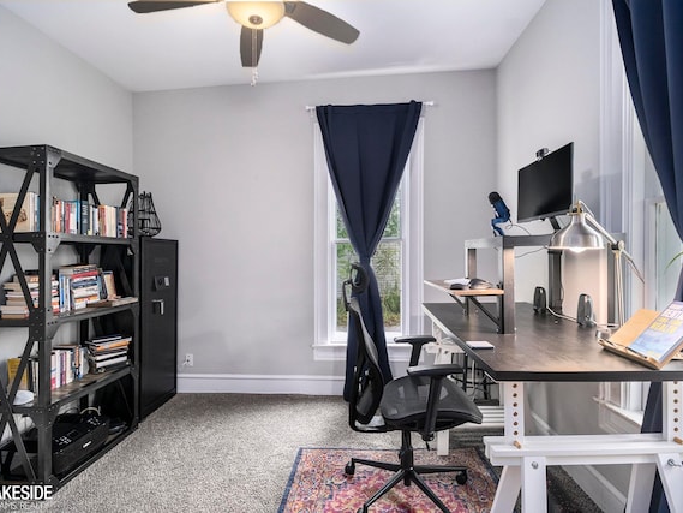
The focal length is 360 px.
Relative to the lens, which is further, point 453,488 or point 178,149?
point 178,149

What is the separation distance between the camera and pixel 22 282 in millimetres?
1889

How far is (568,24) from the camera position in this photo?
6.70ft

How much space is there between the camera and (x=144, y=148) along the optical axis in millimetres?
3299

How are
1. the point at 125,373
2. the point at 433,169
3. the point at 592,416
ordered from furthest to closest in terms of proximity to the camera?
1. the point at 433,169
2. the point at 125,373
3. the point at 592,416

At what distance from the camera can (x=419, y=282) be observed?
3164mm

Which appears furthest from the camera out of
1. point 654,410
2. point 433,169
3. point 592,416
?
point 433,169

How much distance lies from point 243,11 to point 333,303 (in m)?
2.25

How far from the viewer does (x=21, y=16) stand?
2.21 metres

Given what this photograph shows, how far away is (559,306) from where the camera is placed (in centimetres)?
204

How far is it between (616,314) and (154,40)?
321 centimetres

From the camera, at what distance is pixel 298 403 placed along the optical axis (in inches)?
119

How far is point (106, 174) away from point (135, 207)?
12.0 inches

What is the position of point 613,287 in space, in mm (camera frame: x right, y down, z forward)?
(1201, 138, 1653)

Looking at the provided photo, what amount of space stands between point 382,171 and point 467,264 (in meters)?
1.11

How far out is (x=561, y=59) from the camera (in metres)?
2.12

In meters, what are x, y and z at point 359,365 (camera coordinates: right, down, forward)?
(0.08, 0.52, 1.74)

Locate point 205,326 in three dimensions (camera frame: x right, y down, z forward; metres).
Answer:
(-1.24, 0.63, 3.26)

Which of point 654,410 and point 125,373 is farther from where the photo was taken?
point 125,373

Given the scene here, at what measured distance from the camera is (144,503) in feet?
5.91

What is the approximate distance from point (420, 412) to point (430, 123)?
2.44m

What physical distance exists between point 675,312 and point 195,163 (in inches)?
131

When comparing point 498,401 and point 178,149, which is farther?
point 178,149
